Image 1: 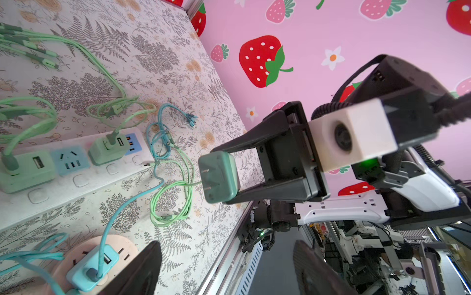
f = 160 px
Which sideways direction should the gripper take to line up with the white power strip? Left.
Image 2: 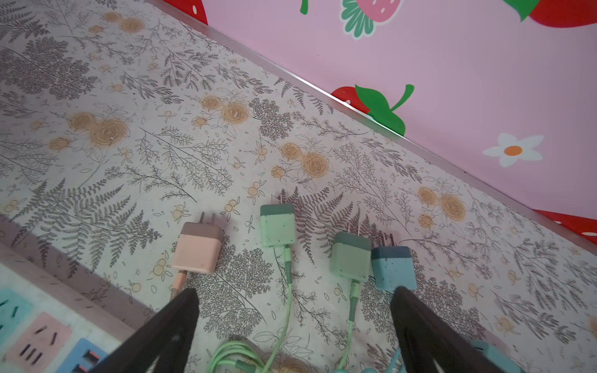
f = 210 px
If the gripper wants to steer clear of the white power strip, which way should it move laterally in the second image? Right.
